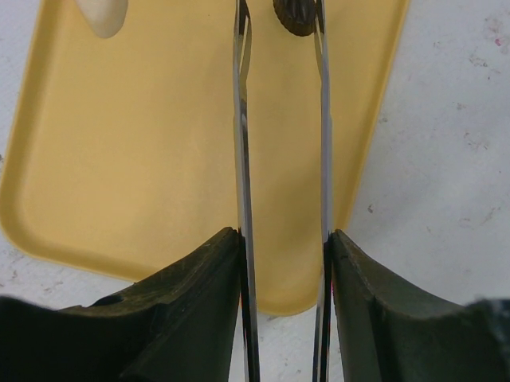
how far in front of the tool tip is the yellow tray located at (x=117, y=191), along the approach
0.065 meters
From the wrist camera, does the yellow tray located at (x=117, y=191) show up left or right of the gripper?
left
